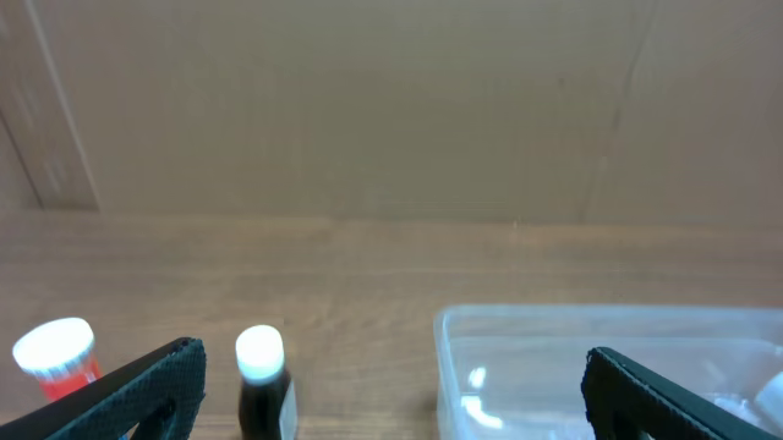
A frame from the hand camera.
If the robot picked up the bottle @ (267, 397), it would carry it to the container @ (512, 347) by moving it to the right in the frame.
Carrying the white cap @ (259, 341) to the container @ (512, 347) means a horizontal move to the right in the frame.
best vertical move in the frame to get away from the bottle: up
